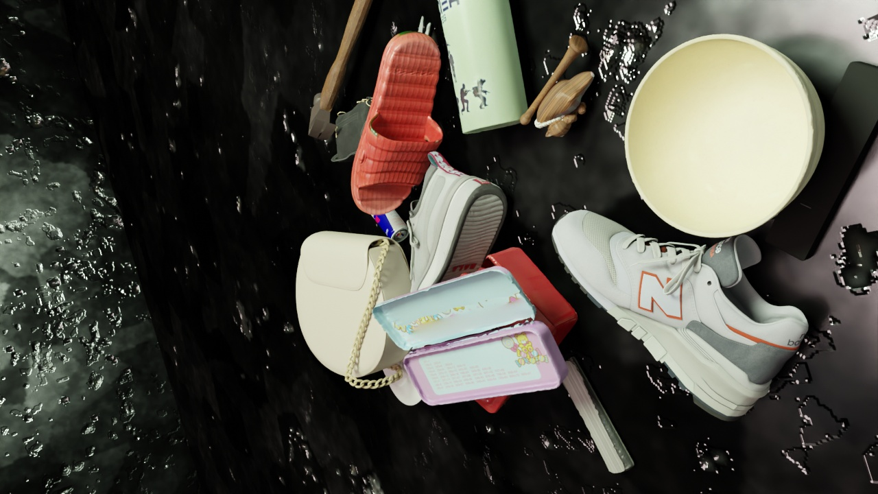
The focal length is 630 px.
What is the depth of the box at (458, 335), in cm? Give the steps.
Edge pixels: (405, 377), (549, 329)
Actual size across the view: about 17.0 cm
Size in pixels = sqrt((549 - 405)^2 + (377 - 329)^2) = 152 px
Distance from the camera = focal length * actual size / size in pixels = 630 * 17.0 / 152 = 70.5 cm
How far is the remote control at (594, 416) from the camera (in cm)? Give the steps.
Edge pixels: (566, 361), (624, 471)
Actual size across the view: about 14.3 cm
Size in pixels = sqrt((624 - 566)^2 + (471 - 361)^2) = 124 px
Distance from the camera = focal length * actual size / size in pixels = 630 * 14.3 / 124 = 72.7 cm
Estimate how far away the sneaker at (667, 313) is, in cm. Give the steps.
Edge pixels: (573, 211), (762, 397)
Actual size across the view: about 23.6 cm
Size in pixels = sqrt((762 - 573)^2 + (397 - 211)^2) = 265 px
Distance from the camera = focal length * actual size / size in pixels = 630 * 23.6 / 265 = 56.1 cm
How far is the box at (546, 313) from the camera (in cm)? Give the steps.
Edge pixels: (503, 249), (495, 413)
Actual size across the view: about 19.8 cm
Size in pixels = sqrt((503 - 495)^2 + (413 - 249)^2) = 164 px
Distance from the camera = focal length * actual size / size in pixels = 630 * 19.8 / 164 = 76.1 cm
